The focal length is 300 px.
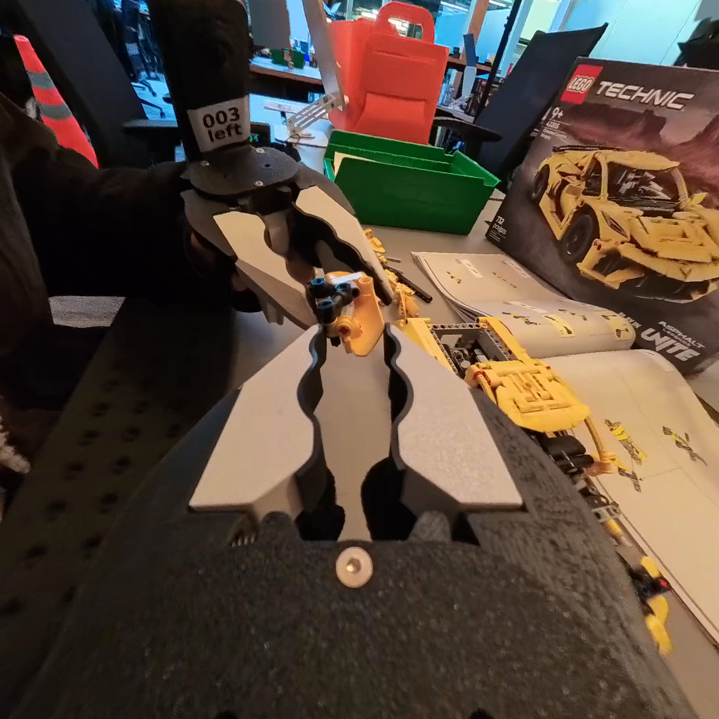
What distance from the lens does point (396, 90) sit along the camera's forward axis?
86.5cm

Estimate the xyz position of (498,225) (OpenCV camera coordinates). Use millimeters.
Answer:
(262, -253, 569)

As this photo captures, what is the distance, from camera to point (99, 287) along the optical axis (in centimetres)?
31.4

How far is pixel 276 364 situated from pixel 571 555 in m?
0.091

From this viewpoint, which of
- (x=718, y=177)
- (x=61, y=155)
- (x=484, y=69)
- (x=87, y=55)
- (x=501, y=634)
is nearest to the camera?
(x=501, y=634)

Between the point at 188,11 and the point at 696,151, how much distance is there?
0.499 m

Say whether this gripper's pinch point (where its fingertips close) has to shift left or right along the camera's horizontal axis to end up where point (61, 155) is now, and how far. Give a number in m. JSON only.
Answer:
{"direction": "left", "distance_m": 0.282}

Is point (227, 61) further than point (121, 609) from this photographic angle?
Yes

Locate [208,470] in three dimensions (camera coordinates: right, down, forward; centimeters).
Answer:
(-3.5, 2.5, 6.9)

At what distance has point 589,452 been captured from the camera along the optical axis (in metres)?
0.256

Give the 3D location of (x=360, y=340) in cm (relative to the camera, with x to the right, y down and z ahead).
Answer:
(0.1, -0.9, 14.4)

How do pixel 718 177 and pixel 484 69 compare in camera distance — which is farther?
pixel 484 69

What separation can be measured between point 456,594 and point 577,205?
0.570m

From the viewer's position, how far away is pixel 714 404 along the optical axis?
34.8 cm

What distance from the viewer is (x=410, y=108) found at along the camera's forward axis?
35.64 inches

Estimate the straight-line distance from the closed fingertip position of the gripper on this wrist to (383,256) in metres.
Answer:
0.358

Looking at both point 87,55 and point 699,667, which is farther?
point 87,55

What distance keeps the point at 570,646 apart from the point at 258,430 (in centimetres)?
7.0

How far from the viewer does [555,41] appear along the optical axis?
1.070 m

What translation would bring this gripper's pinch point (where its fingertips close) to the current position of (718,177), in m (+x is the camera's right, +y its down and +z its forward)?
(0.386, -0.180, 0.171)

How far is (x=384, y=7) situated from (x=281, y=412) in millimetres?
1115

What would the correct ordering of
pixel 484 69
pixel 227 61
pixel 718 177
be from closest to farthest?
pixel 227 61 < pixel 718 177 < pixel 484 69

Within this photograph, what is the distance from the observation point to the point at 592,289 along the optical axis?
44.3cm

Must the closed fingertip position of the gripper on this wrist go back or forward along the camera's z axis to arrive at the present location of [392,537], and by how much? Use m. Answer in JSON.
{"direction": "forward", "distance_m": 0.041}

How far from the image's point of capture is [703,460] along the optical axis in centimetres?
28.1

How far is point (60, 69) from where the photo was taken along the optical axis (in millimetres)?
681

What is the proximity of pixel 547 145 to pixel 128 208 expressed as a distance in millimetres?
578
